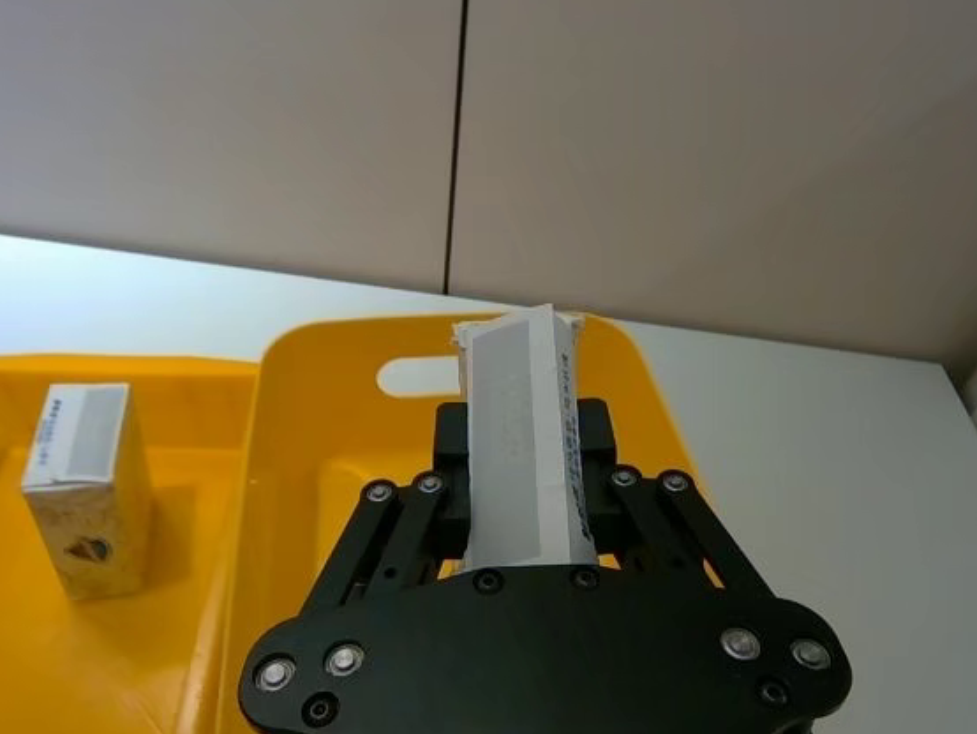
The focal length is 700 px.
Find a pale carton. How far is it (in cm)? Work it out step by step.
Pixel: (519, 427)
Edge pixels: (467, 439), (576, 434)
Size in pixels = √((576 − 467)² + (439 − 434)²) = 109 px
Real size ≈ 2.5 cm
Depth = focal length × real size / size in pixels = 700 × 2.5 / 109 = 16.1 cm
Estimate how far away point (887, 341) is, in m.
0.58
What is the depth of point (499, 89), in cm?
44.5
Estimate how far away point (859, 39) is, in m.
0.41
